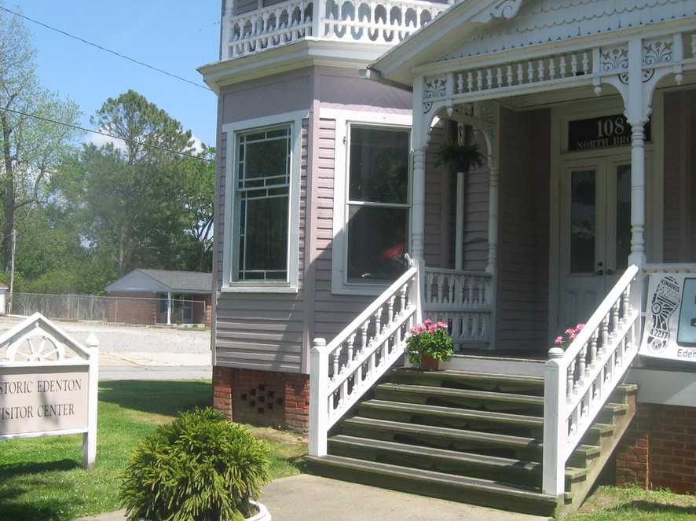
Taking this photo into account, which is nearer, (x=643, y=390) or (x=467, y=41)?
(x=643, y=390)

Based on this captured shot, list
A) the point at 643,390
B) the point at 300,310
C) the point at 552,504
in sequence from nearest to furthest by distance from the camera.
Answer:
the point at 552,504 → the point at 643,390 → the point at 300,310

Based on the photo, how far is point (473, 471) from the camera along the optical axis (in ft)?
24.5

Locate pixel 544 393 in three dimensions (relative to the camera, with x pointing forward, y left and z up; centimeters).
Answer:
(707, -167, -113)

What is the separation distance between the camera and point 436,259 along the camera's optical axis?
11.3 metres

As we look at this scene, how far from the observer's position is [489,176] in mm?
11183

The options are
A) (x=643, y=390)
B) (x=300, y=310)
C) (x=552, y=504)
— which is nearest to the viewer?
(x=552, y=504)

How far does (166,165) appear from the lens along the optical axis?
6581 cm

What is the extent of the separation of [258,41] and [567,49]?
4882 mm

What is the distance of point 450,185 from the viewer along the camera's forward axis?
11.6m

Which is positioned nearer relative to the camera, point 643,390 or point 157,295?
point 643,390

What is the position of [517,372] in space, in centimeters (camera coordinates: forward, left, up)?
(867, -176, -117)

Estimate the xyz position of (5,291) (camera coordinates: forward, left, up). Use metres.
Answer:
(59.27, 24.84, -2.22)

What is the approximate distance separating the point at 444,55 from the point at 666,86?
273cm

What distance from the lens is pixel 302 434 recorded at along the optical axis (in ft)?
36.1

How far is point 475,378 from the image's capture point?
28.2ft

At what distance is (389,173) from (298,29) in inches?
91.6

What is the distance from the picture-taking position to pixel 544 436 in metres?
6.80

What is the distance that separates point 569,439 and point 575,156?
528 centimetres

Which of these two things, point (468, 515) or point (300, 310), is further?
point (300, 310)

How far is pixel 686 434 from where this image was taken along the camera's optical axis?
7.72 metres

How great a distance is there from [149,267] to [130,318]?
1589 cm

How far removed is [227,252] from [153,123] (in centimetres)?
5437
